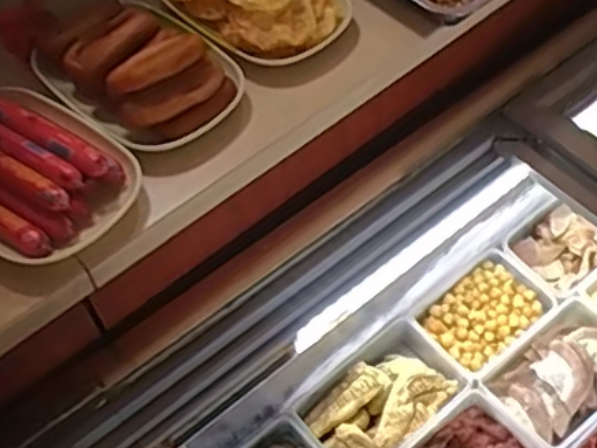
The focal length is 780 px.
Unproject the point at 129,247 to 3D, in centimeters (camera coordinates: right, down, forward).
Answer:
(-14.3, 2.0, 67.7)

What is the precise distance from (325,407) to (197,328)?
235 mm

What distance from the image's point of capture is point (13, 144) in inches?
26.94

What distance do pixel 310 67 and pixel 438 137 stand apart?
21.6 centimetres

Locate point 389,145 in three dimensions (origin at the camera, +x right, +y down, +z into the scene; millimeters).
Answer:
(102, -87, 869)

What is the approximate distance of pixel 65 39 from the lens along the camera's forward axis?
791mm

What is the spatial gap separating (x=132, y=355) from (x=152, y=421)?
0.063 m

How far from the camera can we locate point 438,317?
971mm

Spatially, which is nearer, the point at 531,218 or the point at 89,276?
the point at 89,276

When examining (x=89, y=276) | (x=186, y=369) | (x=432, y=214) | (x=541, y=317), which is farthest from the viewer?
(x=541, y=317)

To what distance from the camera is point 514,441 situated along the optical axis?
2.862 ft

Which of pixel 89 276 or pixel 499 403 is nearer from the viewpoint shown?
pixel 89 276

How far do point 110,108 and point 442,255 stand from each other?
0.408 meters

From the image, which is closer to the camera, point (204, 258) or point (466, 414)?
point (204, 258)

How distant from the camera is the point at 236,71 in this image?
0.750m

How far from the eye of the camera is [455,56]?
2.851ft

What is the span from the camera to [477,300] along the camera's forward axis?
0.979m

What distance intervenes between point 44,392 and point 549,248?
2.165 ft

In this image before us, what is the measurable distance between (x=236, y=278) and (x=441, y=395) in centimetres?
29.7

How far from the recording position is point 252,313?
2.489ft

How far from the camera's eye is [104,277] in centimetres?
67.8

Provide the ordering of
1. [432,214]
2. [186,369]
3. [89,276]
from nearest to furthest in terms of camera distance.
[89,276], [186,369], [432,214]

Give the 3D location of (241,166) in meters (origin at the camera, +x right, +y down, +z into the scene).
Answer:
(-0.052, -0.053, 0.721)
